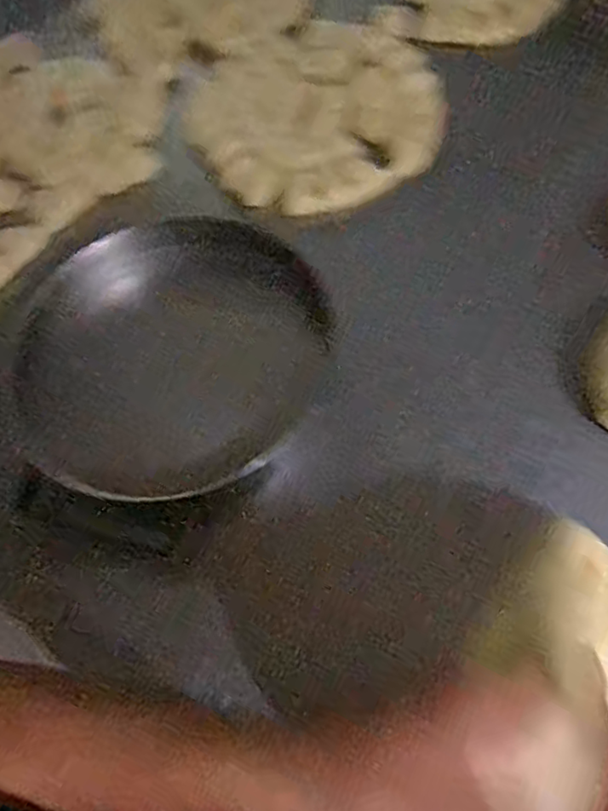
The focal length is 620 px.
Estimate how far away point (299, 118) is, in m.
0.77
